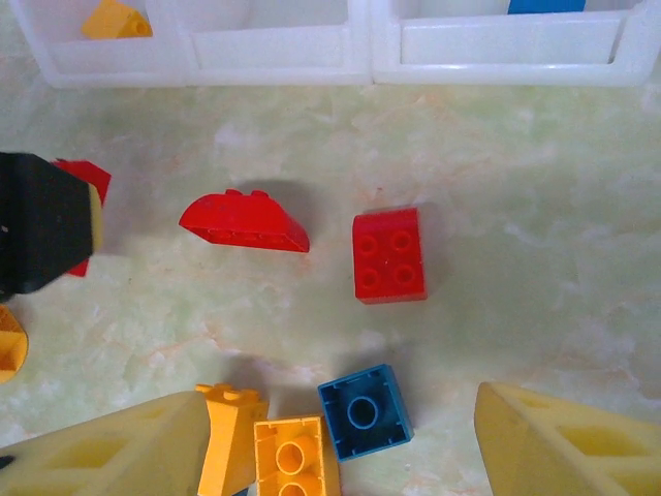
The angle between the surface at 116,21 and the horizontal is 2 deg.
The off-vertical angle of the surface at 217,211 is 89 deg.
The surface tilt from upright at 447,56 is 45 deg.
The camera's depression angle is 66 deg.
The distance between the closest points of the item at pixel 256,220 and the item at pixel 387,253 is 28 mm.
